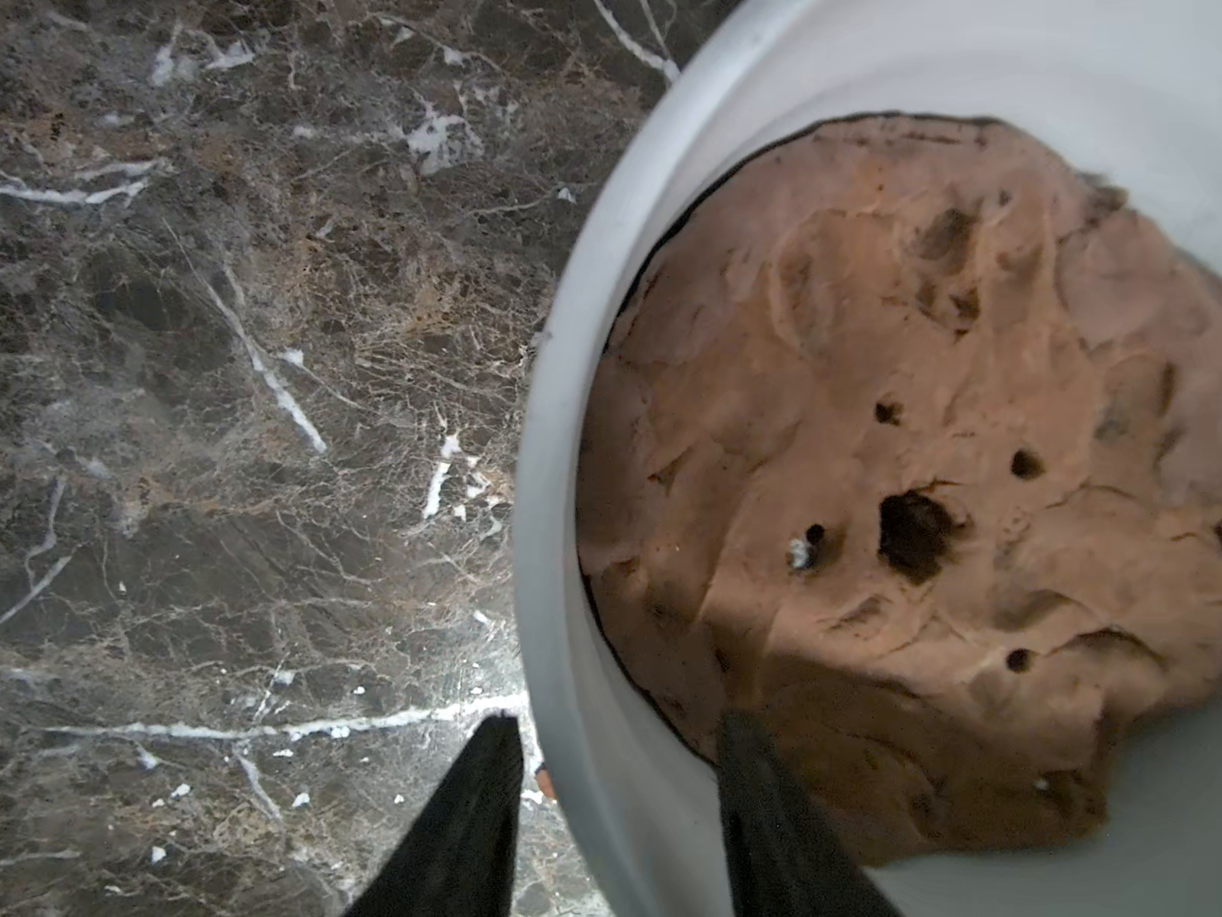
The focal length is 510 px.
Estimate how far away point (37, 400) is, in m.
0.23
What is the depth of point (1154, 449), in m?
0.12
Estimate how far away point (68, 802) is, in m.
0.23
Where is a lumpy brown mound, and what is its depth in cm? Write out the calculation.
Pixel: (922, 354)
Opposite edges: (695, 750), (1149, 222)
Apparent size = √((1149 - 695)² + (750 - 222)²) = 696 px
Real size ≈ 14.7 cm
Distance from the camera = focal length · real size / apparent size = 510 · 14.7 / 696 = 10.8 cm
